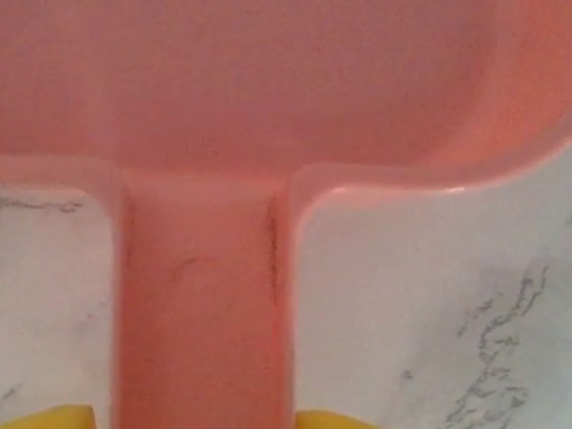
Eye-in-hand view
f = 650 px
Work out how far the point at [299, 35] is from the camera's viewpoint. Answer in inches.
5.3 inches.
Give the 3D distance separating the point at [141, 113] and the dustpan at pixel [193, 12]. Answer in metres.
0.023 metres.
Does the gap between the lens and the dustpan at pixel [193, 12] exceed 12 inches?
No.
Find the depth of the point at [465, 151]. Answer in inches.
5.4 inches.
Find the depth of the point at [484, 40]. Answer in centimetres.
14.1 centimetres.
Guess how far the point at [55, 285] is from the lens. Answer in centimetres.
12.0 centimetres.
